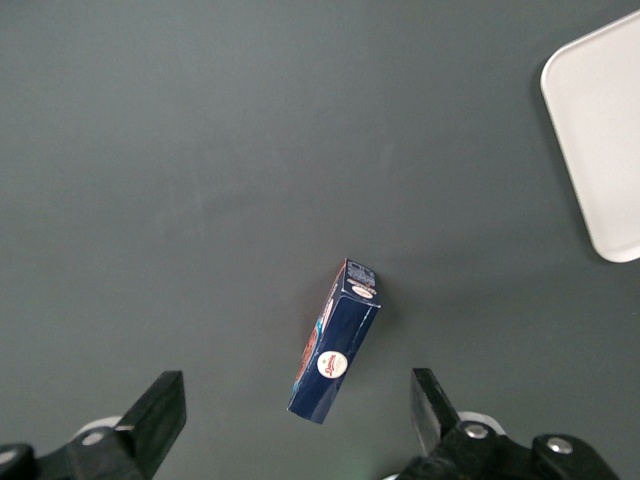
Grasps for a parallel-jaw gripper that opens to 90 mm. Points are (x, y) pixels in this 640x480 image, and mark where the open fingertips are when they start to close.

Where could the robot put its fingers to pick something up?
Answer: [[306, 340], [356, 361]]

